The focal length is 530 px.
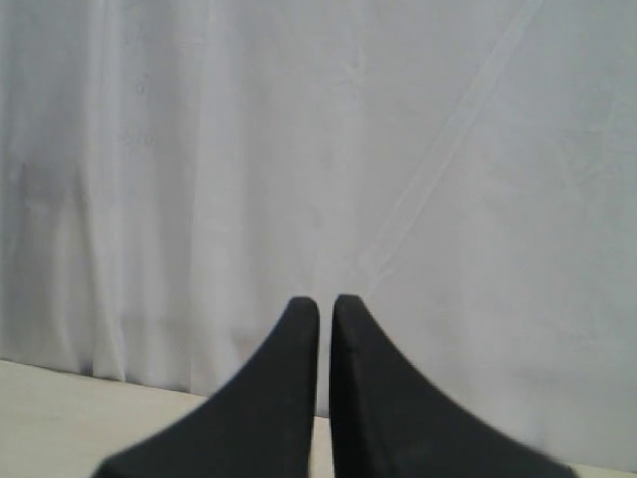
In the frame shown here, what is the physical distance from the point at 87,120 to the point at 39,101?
3.40 inches

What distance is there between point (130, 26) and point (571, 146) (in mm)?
588

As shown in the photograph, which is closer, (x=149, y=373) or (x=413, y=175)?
(x=413, y=175)

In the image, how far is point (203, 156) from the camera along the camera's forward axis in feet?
2.43

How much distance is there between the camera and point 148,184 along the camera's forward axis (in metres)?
0.78

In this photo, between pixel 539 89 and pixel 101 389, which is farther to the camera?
pixel 101 389

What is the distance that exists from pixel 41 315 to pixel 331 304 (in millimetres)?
499

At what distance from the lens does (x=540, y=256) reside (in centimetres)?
65.6

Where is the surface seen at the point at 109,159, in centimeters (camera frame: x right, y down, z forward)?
(-30.9, -11.8, 78.2)

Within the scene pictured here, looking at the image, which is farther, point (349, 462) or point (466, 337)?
point (466, 337)

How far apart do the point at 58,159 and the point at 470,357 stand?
65.8cm

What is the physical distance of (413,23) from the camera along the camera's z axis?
62.8cm

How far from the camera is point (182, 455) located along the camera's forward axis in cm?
5.8

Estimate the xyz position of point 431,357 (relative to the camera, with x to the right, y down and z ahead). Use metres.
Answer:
(0.149, 0.157, 0.724)

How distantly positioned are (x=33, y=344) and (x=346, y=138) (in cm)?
64.7

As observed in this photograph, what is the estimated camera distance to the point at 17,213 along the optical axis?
2.795ft

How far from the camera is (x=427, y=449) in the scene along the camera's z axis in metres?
0.06

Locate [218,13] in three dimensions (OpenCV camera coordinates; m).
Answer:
(-0.130, -0.294, 0.685)

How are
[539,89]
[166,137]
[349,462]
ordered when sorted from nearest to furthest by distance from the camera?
[349,462], [539,89], [166,137]

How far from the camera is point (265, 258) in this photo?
753 mm

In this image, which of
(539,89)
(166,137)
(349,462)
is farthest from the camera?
(166,137)

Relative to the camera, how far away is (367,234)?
70.4 centimetres

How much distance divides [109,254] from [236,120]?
30.2 centimetres
